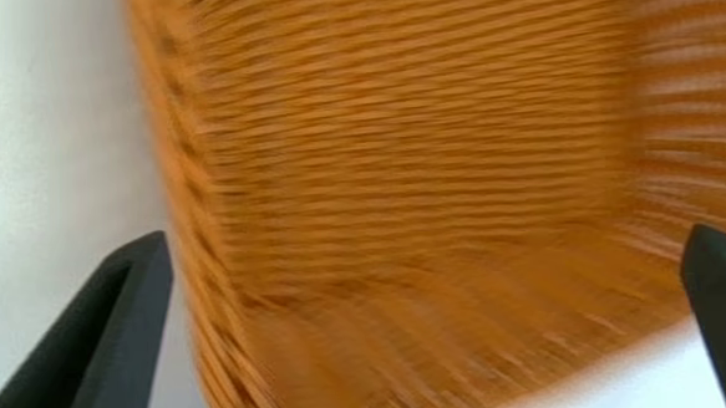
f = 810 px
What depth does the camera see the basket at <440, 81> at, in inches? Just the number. 14.0
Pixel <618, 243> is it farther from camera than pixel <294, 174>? Yep.
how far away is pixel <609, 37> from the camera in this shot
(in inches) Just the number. 15.7
